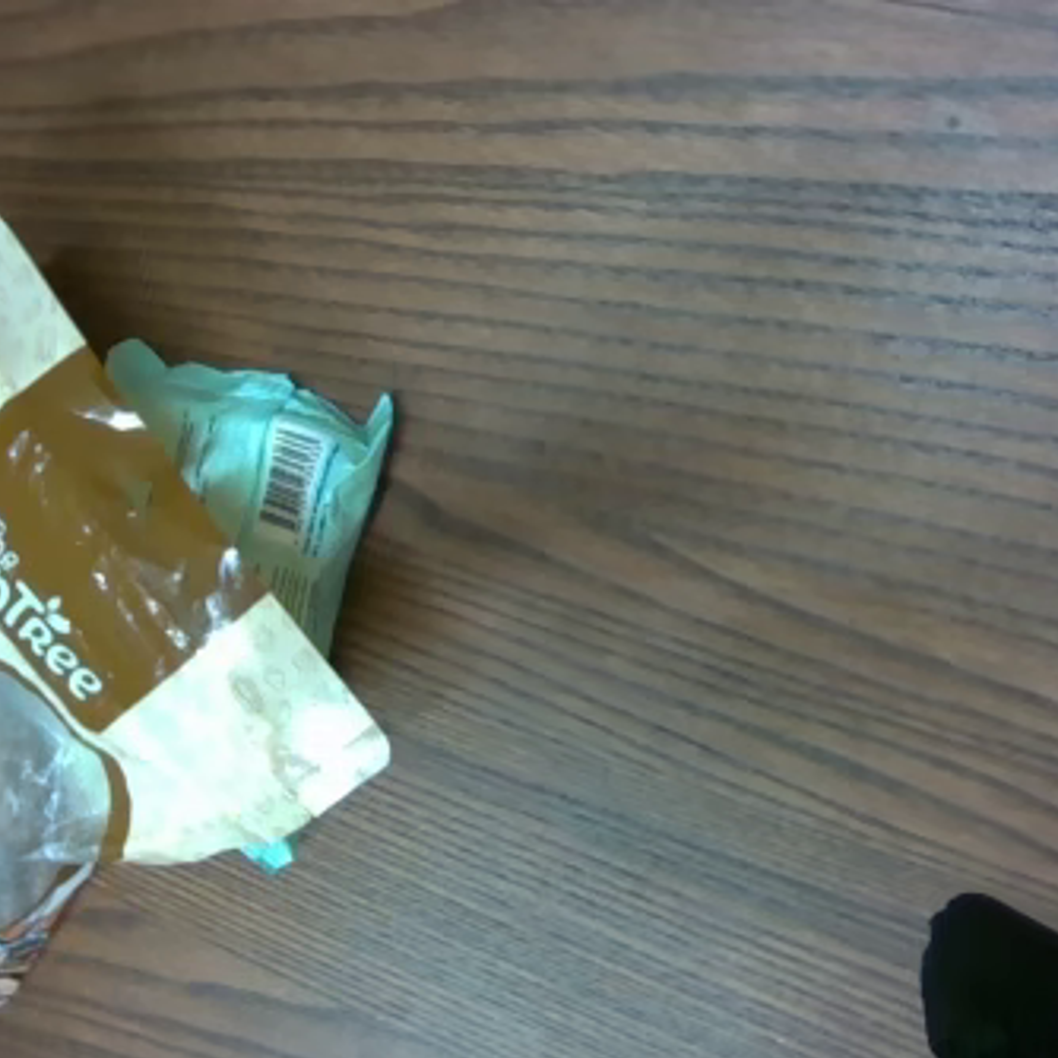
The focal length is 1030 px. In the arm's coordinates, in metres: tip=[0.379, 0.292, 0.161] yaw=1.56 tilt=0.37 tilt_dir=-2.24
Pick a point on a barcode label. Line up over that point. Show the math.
Barcode label: at (299, 448)
Spot straight below the gripper: (636, 575)
Gap right in the image ≈ -0.080 m
Gap up in the image ≈ 0.030 m
Image right, in the arm's axes = (cos(yaw), sin(yaw)) = (cos(1.56), sin(1.56)) = (0.011, 1.000)
Image up, in the arm's axes = (-sin(yaw), cos(yaw)) = (-1.000, 0.011)
Move = gap right × image right + gap up × image up = -0.080 × (0.011, 1.000) + 0.030 × (-1.000, 0.011) = (-0.031, -0.080) m
Target = tip + move = (0.379, 0.292) + (-0.031, -0.080) = (0.348, 0.212) m
Distance to move = √((-0.031)² + (-0.080)²) = 0.086 m
Lined up before the move (within 0.02 m)? 0.086 ≥ 0.02, so no
